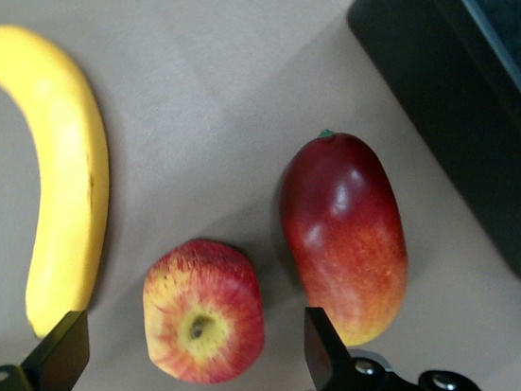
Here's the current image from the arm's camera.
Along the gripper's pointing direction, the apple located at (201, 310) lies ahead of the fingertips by 17 millimeters.
